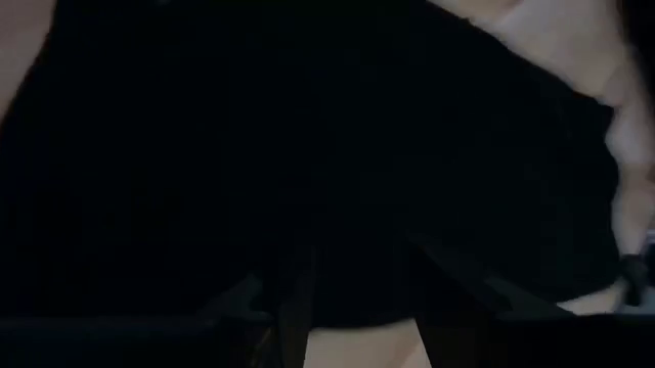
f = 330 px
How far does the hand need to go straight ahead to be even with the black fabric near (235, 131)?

0.064 m

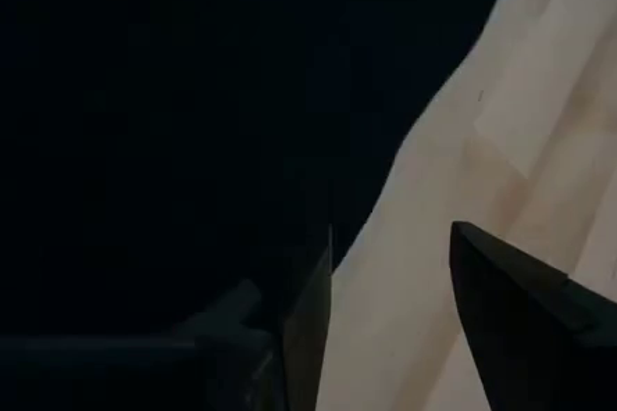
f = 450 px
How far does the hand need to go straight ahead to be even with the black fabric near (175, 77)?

0.085 m

